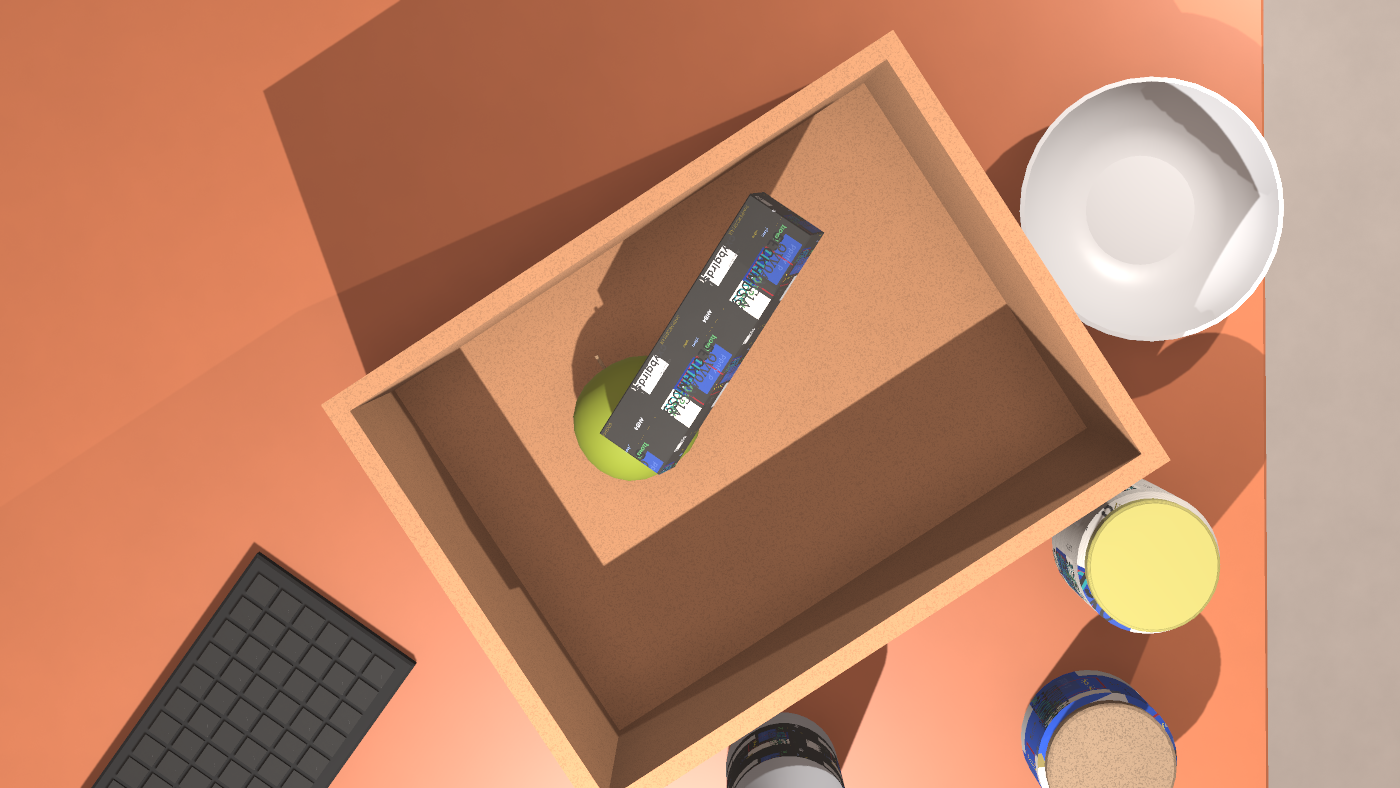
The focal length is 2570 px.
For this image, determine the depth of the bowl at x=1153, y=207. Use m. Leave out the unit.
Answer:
1.72
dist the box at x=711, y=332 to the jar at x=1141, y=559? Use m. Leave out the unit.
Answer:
0.30
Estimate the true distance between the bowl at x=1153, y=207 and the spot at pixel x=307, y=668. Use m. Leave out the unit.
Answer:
0.64
